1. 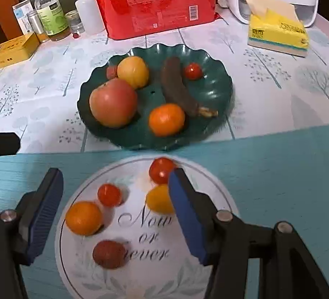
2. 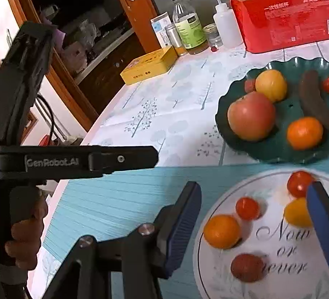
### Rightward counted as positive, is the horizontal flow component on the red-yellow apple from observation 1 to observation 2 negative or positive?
positive

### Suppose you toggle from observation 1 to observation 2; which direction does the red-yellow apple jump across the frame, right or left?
right

